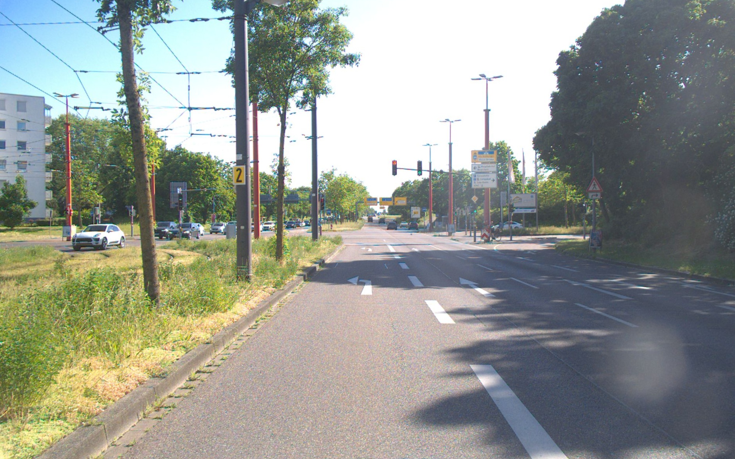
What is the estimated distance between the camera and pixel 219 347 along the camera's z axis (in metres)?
7.41

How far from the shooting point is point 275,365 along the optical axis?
6832 mm

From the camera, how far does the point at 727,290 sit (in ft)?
53.0

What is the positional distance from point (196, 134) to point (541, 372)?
83.5ft

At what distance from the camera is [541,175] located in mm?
79502

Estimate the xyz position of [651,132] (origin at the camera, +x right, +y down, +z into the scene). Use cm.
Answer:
(1353, -442, 2994)

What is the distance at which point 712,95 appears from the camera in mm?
27053

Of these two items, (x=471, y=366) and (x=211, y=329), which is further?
(x=211, y=329)

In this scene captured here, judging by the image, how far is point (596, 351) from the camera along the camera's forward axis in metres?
7.87

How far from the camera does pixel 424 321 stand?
10297mm

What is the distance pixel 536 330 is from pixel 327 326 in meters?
3.16

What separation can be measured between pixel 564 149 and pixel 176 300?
1351 inches

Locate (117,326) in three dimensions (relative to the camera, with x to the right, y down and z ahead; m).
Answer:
(-2.64, 0.98, 6.71)

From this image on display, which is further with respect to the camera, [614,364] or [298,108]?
[298,108]

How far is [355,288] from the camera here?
598 inches

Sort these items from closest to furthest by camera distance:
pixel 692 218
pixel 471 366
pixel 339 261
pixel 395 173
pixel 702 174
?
pixel 471 366 < pixel 339 261 < pixel 692 218 < pixel 702 174 < pixel 395 173

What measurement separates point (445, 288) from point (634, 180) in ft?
68.3

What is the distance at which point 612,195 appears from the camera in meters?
34.8

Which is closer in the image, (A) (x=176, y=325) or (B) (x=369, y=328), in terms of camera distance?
(A) (x=176, y=325)

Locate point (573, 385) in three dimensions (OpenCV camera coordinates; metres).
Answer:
(2.03, 1.46, 6.21)

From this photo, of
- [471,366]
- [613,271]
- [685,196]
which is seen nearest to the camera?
[471,366]

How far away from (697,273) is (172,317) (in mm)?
17672

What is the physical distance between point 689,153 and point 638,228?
5097 millimetres
